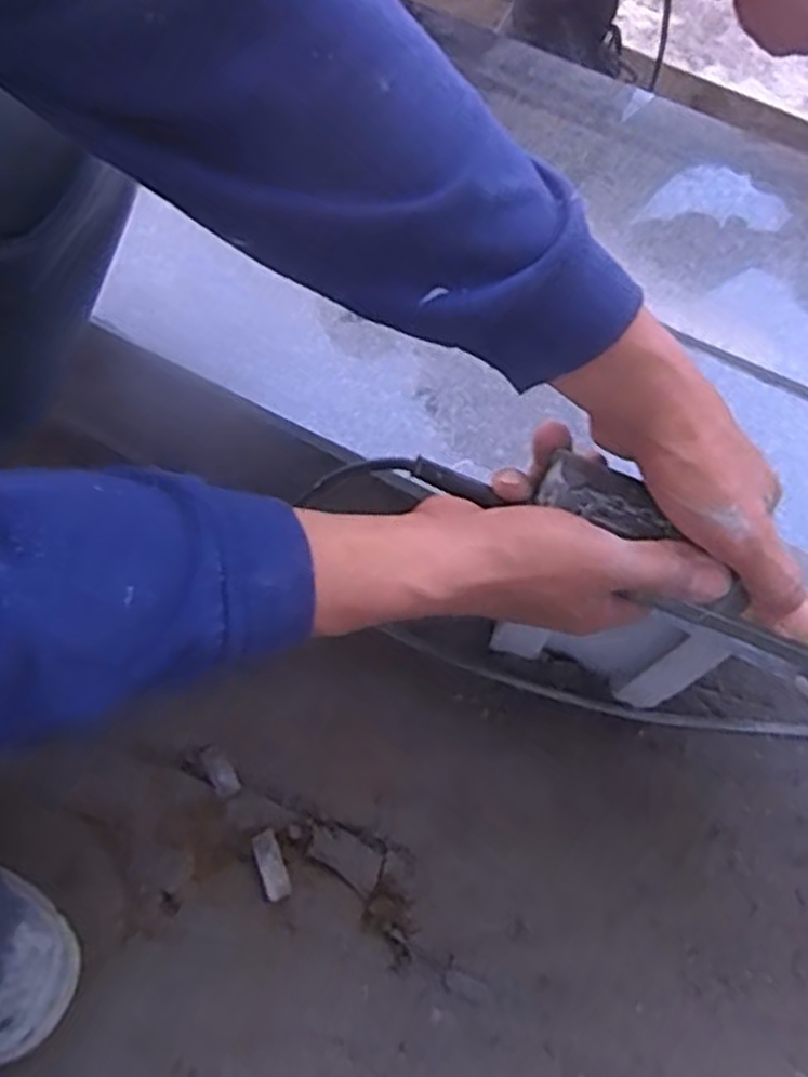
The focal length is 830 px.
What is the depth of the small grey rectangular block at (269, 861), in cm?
58.7
